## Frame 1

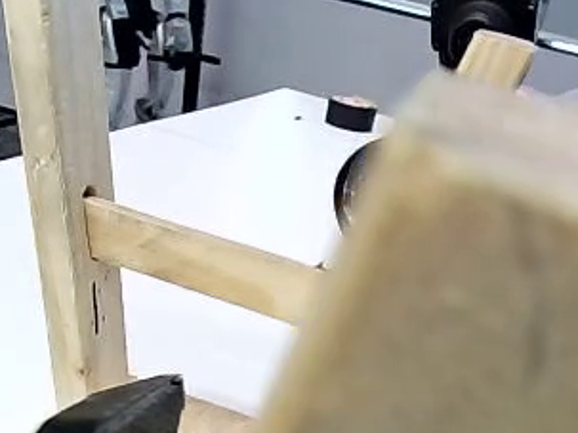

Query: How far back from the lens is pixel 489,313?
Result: ~2.1 inches
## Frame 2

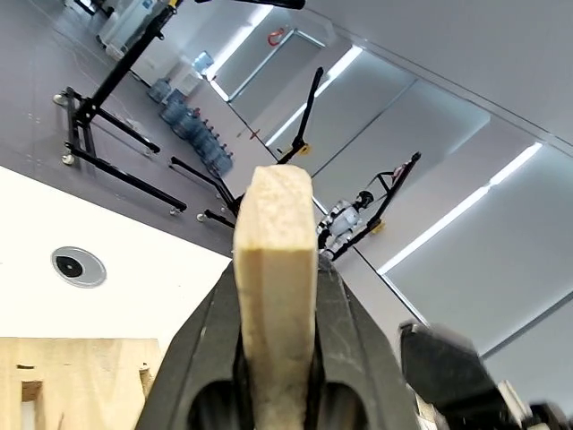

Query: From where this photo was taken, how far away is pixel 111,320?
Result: ~11.6 inches
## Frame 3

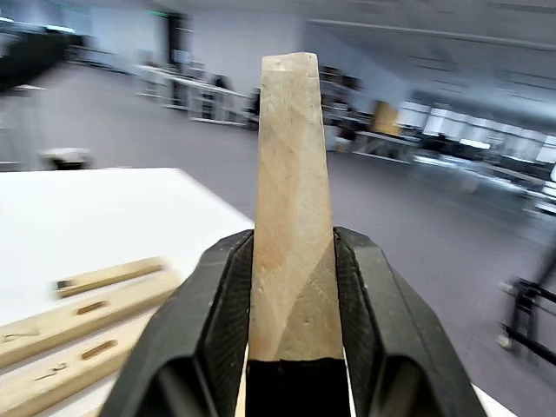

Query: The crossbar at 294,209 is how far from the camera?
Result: ~3.6 inches
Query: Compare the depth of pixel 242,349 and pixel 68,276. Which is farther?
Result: pixel 68,276
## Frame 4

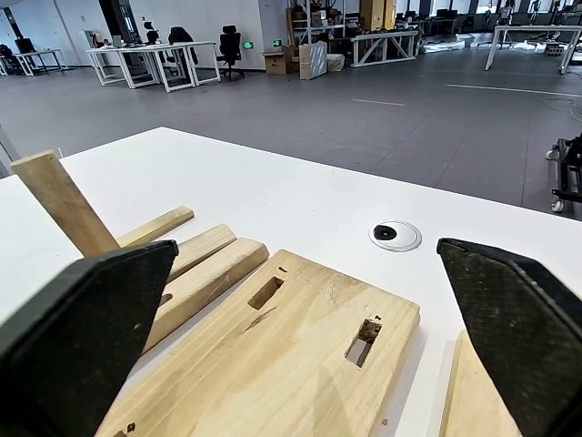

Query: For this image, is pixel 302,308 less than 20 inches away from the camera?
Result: yes
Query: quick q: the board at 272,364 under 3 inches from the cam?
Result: no
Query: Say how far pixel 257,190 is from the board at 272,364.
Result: ~11.8 inches
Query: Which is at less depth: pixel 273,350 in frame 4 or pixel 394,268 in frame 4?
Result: pixel 273,350 in frame 4
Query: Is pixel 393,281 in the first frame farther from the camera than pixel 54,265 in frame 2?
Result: no
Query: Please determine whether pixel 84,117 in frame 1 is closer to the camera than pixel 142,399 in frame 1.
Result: no
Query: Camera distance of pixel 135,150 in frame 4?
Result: ~24.1 inches
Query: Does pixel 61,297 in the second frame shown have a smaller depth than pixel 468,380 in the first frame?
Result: no
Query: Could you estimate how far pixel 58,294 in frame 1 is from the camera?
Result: ~10.2 inches
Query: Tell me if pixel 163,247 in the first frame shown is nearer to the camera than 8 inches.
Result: no
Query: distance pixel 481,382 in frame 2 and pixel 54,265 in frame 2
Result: ~14.7 inches
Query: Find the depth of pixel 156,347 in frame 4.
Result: ~8.9 inches
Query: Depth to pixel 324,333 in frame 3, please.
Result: ~3.0 inches
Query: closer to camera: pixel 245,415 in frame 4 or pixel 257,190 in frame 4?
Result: pixel 245,415 in frame 4
